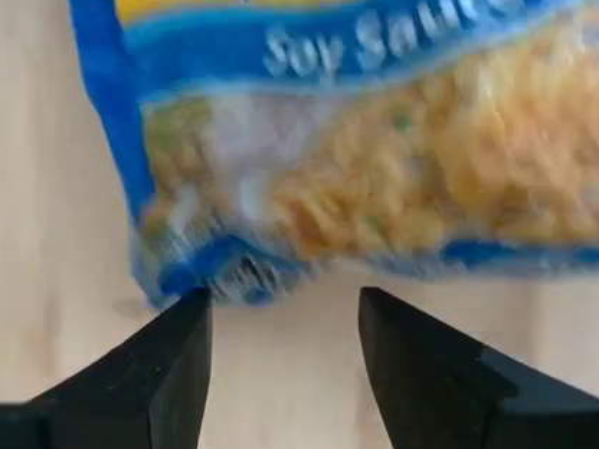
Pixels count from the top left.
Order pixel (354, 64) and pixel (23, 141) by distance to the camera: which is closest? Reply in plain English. Pixel (354, 64), by the look of it.
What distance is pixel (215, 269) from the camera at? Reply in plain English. That's 10 cm.
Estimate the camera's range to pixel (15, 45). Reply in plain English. I'd estimate 13 cm.
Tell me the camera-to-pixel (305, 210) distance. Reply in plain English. Somewhere near 9 cm.
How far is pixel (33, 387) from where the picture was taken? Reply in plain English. I'd say 14 cm.
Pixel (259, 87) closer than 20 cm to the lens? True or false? True.
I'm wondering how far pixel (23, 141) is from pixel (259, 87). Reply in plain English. roughly 8 cm
